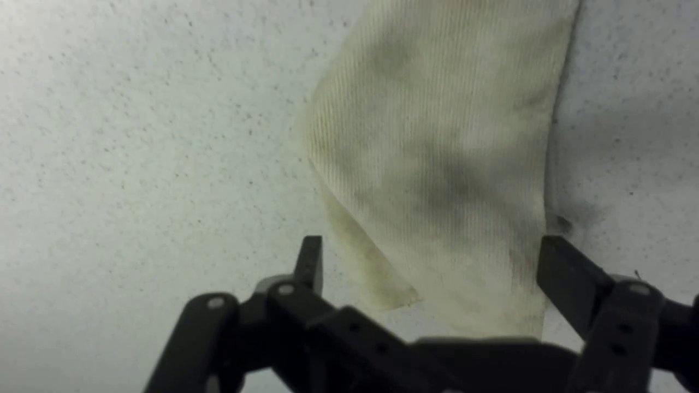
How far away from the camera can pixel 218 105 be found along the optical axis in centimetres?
23.0

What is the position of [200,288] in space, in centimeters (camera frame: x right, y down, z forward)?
(-12.3, 7.4, 32.7)

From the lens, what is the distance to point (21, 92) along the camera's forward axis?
24.0cm

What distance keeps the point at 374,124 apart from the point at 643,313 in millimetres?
151

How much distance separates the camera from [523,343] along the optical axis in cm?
9.6

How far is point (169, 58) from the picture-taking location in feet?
0.713

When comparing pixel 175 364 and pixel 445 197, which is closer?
pixel 175 364

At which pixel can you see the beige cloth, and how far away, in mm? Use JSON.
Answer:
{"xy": [447, 142], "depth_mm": 223}

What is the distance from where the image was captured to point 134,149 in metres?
0.254

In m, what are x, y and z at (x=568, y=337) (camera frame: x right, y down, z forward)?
(0.174, 0.112, 0.320)

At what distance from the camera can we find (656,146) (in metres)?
0.218

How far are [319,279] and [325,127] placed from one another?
10.4cm

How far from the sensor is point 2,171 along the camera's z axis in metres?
0.278

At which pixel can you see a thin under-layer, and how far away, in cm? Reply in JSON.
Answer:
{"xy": [377, 268], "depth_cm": 27.8}

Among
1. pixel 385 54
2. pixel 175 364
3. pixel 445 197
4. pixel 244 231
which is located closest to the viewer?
pixel 175 364

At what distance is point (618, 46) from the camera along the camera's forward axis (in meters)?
0.191

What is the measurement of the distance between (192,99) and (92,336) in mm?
295

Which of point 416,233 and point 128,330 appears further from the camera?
point 128,330
